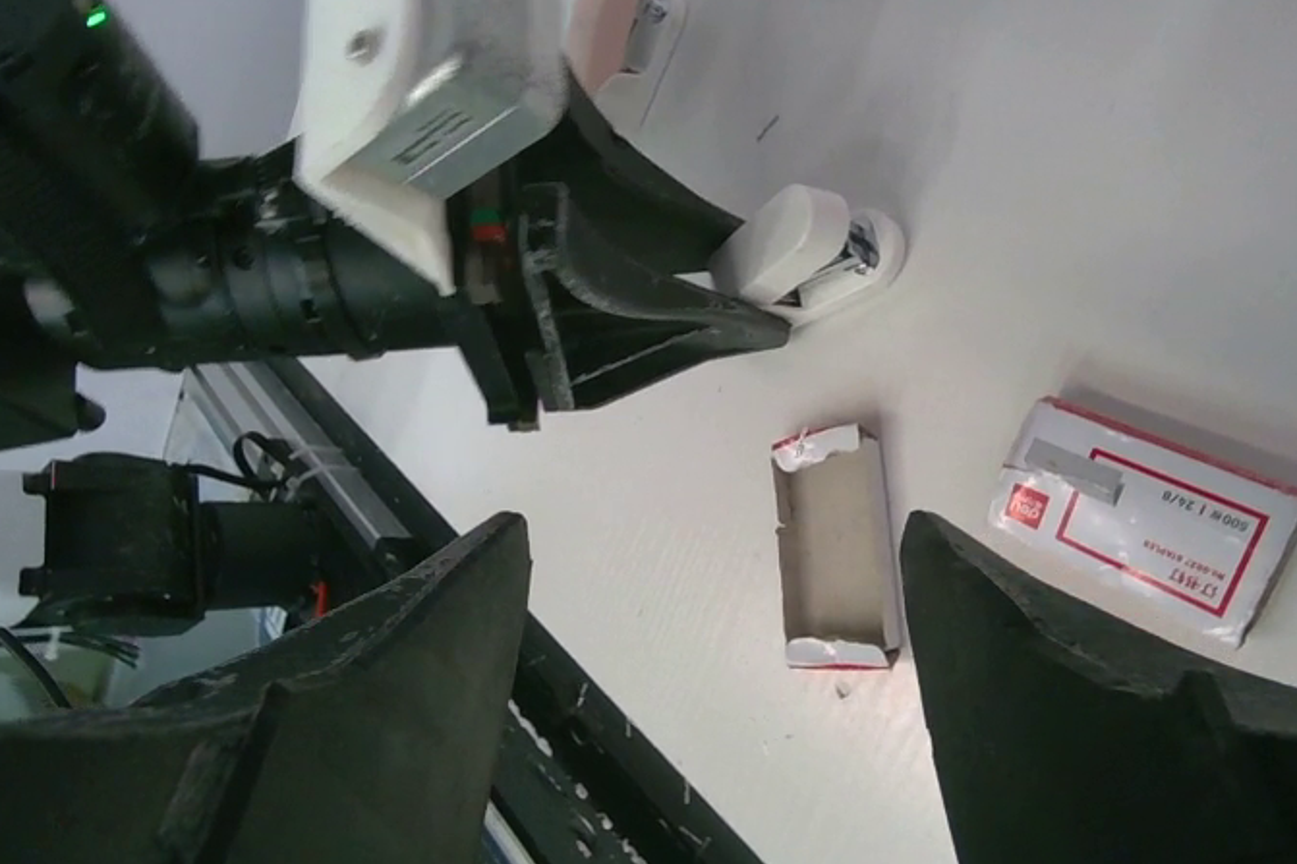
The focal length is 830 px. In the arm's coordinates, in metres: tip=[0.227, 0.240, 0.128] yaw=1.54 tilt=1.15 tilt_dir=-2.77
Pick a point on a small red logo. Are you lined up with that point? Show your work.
Small red logo: at (1027, 503)
Where the gripper would land if lowered vertically: (1000, 522)
Gap right in the image: about 0.014 m
Gap up in the image: about 0.005 m
Image right, in the arm's axes = (cos(yaw), sin(yaw)) = (cos(1.54), sin(1.54)) = (0.031, 1.000)
Image up, in the arm's axes = (-sin(yaw), cos(yaw)) = (-1.000, 0.031)
Move = gap right * image right + gap up * image up = 0.014 * (0.031, 1.000) + 0.005 * (-1.000, 0.031) = (-0.005, 0.014) m
Goal = tip + move = (0.227, 0.240) + (-0.005, 0.014) = (0.222, 0.254) m
Distance to move = sqrt((-0.005)^2 + 0.014^2) = 0.015 m
Lined up (within 0.02 m)? 0.015 < 0.02, so yes
